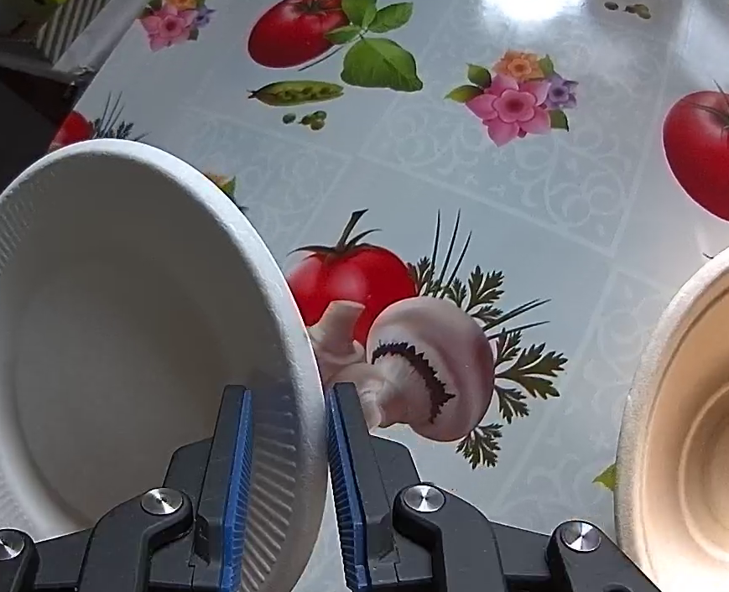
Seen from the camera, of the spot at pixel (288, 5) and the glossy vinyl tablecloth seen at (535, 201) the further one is the spot at pixel (288, 5).
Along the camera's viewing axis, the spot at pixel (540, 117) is 0.213 m out.
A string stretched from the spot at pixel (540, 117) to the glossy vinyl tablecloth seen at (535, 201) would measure 0.043 m.
